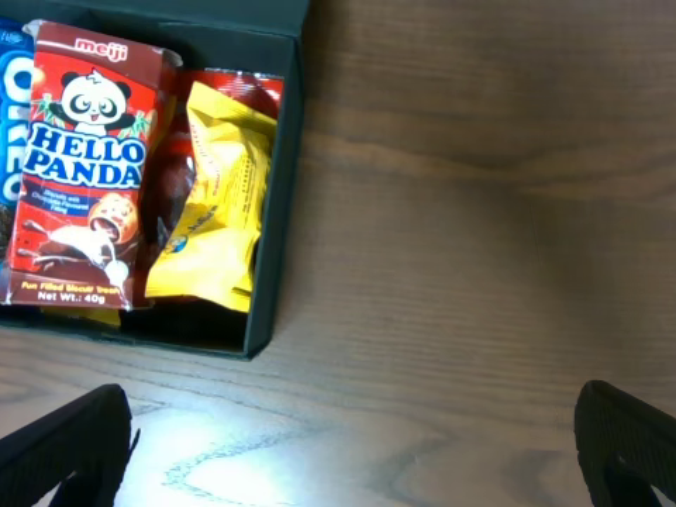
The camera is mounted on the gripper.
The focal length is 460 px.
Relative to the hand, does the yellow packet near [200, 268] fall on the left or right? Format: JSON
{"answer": "left"}

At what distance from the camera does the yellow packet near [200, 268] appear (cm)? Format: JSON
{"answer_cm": 23.1}

